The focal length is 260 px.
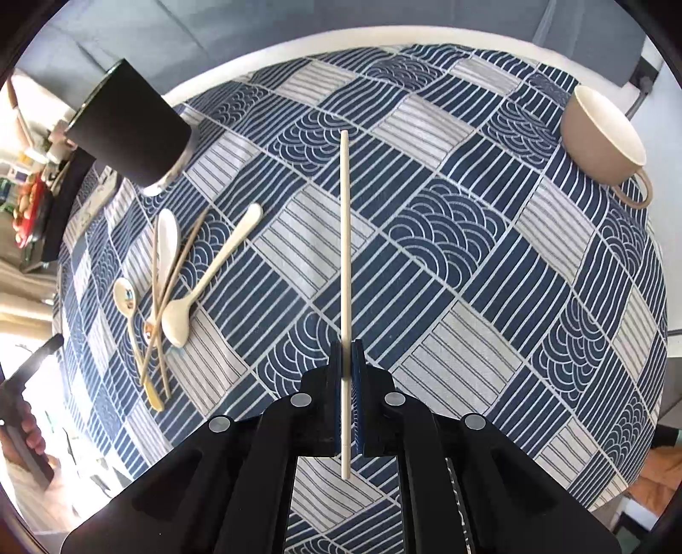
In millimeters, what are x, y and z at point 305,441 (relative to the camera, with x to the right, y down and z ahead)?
(-10, 45, 65)

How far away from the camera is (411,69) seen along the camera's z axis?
0.21m

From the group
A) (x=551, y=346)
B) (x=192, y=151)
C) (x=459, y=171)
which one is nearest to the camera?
(x=551, y=346)

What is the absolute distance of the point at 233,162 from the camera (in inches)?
9.12

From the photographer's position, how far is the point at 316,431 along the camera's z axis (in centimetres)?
6.8

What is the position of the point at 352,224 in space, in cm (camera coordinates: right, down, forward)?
(0.9, -4.3, 19.0)

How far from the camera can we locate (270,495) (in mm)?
42

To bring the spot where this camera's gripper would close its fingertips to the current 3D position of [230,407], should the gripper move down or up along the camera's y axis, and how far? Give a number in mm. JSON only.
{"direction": "down", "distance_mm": 63}

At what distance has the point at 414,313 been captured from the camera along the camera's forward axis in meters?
0.17

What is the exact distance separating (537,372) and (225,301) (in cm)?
24.6

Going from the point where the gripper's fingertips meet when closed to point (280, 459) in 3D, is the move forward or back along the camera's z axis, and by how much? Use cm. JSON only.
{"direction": "back", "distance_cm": 7.6}

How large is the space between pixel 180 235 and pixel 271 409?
8.79 inches

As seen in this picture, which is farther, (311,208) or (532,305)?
(311,208)

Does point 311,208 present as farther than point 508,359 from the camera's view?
Yes

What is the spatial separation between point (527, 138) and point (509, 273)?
0.14m

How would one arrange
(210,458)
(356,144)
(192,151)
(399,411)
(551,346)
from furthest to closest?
(192,151)
(356,144)
(551,346)
(399,411)
(210,458)

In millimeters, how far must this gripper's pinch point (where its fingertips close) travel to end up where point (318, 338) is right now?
51

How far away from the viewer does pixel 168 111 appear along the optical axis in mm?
221

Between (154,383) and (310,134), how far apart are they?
0.29 meters

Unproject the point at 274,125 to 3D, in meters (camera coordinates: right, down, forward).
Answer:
(-0.069, -0.164, 0.232)

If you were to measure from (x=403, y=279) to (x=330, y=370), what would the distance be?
9.8 cm

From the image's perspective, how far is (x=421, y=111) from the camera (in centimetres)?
19.9

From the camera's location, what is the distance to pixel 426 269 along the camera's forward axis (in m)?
0.17

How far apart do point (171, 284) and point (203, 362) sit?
8.2cm

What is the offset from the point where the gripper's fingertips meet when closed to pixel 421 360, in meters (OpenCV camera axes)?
(0.052, 0.014, 0.032)

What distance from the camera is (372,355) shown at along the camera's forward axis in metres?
0.17

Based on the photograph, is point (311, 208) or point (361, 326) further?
point (311, 208)
